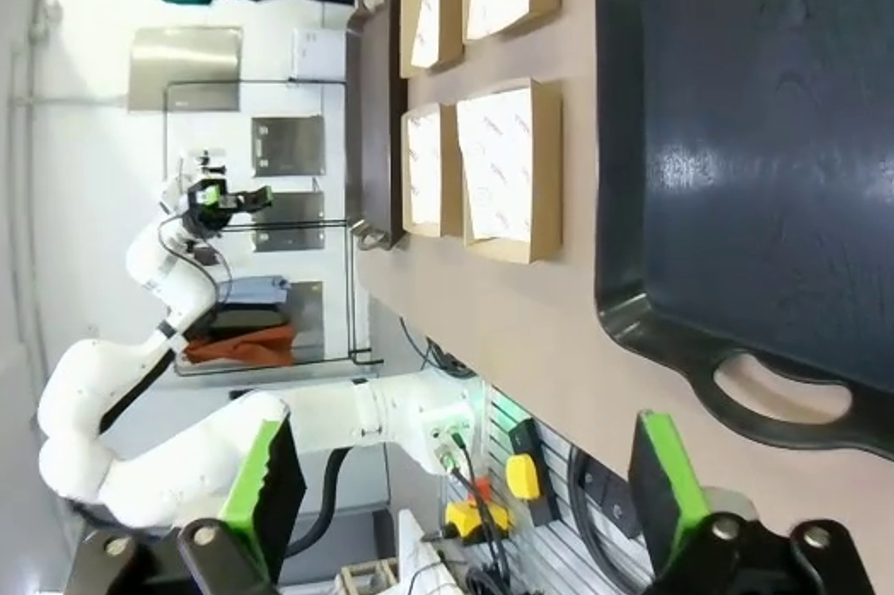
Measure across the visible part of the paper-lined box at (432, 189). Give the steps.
True size ≈ 14.3 cm
Opposite edges: (430, 107), (434, 236)
Size in the image = √((434 − 430)² + (236 − 107)²) = 129 px
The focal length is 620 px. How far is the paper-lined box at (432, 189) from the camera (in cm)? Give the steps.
Distance from the camera = focal length × true size ÷ size in the image = 620 × 14.3 ÷ 129 = 68.7 cm
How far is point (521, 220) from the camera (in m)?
0.490
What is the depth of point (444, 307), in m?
0.717
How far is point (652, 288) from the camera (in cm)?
37.2
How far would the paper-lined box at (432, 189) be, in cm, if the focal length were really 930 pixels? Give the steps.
Distance from the camera = focal length × true size ÷ size in the image = 930 × 14.3 ÷ 129 = 103.1 cm
